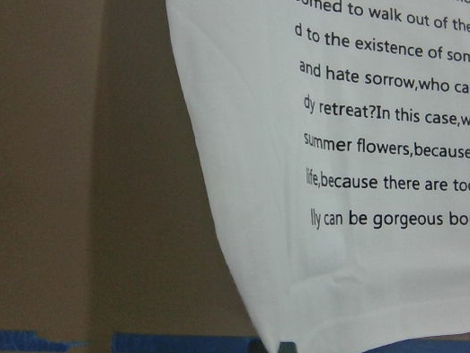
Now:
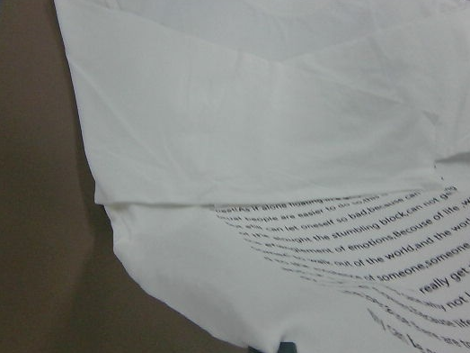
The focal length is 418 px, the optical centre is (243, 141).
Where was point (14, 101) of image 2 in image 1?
out of view
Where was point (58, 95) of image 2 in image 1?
out of view
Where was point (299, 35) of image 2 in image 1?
out of view
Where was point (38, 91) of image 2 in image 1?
out of view
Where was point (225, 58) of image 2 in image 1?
out of view
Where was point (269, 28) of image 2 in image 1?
out of view
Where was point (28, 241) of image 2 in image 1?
out of view
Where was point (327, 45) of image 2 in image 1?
out of view
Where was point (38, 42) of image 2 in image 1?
out of view
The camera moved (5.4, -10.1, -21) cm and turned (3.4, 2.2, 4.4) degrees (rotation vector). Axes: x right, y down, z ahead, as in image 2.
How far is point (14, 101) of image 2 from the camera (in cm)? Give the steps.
In image 1: out of view, so can't triangulate
Depth ≈ 43.4 cm
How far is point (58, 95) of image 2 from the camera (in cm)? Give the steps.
In image 1: out of view, so can't triangulate
Depth ≈ 44.8 cm
